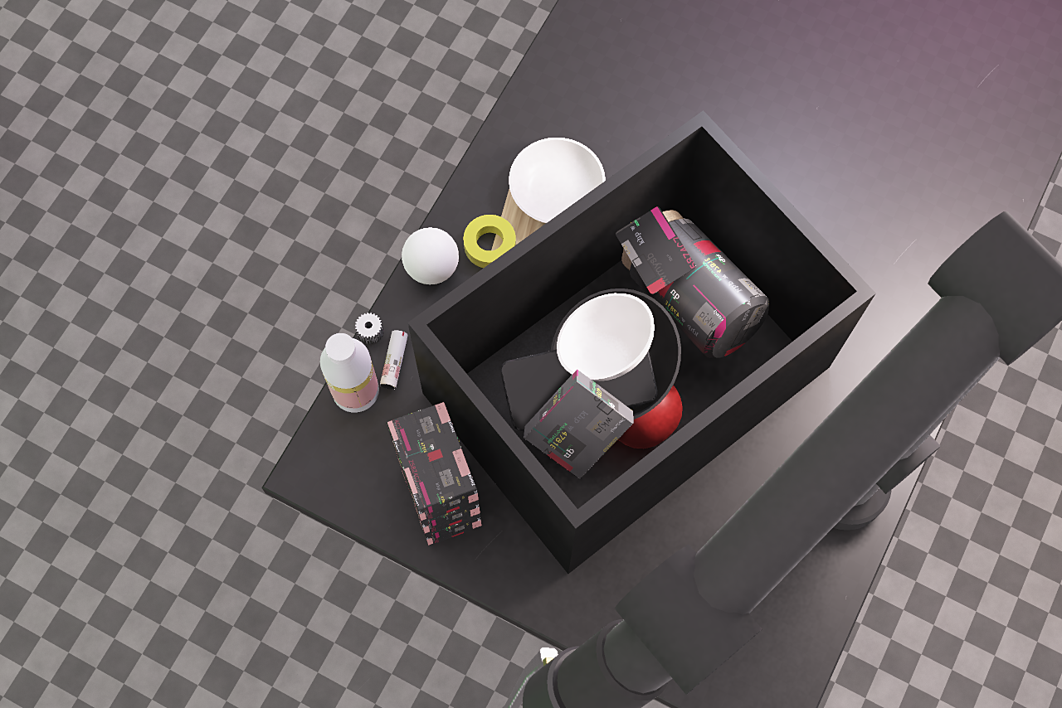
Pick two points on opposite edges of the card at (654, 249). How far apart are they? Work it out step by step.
Physical size ≈ 5.3 cm
Opposite edges: (633, 263), (677, 236)
Size in the image = √((677 - 633)² + (263 - 236)²) = 52 px
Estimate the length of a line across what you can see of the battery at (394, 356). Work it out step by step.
Physical size ≈ 6.8 cm
Opposite edges: (387, 388), (400, 331)
Size in the image = √((400 - 387)² + (388 - 331)²) = 58 px
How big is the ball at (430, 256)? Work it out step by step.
Physical size ≈ 6.3 cm
Opposite edges: (401, 256), (458, 256)
Size in the image = 458 - 401 = 57 px
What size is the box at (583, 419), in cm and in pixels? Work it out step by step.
Physical size ≈ 8.8 cm
Opposite edges: (549, 457), (607, 393)
Size in the image = √((607 - 549)² + (457 - 393)²) = 86 px
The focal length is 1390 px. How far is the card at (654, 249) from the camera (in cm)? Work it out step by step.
Depth = focal length · physical size / size in the image = 1390 · 5.3 / 52 = 141.7 cm
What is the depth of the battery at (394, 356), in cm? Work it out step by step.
Depth = focal length · physical size / size in the image = 1390 · 6.8 / 58 = 163.0 cm
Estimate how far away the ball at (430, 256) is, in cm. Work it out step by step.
Depth = focal length · physical size / size in the image = 1390 · 6.3 / 57 = 153.6 cm
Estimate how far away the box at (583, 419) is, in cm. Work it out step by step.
Depth = focal length · physical size / size in the image = 1390 · 8.8 / 86 = 142.2 cm
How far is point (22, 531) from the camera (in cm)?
237.4
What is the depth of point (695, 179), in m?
1.529
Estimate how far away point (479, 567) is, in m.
1.497
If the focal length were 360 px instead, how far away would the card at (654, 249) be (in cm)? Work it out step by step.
Depth = focal length · physical size / size in the image = 360 · 5.3 / 52 = 36.7 cm
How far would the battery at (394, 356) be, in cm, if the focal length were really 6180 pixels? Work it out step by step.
Depth = focal length · physical size / size in the image = 6180 · 6.8 / 58 = 724.6 cm
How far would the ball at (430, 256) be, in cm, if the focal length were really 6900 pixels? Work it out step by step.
Depth = focal length · physical size / size in the image = 6900 · 6.3 / 57 = 762.6 cm
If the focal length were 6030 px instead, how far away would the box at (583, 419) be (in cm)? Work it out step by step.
Depth = focal length · physical size / size in the image = 6030 · 8.8 / 86 = 617.0 cm
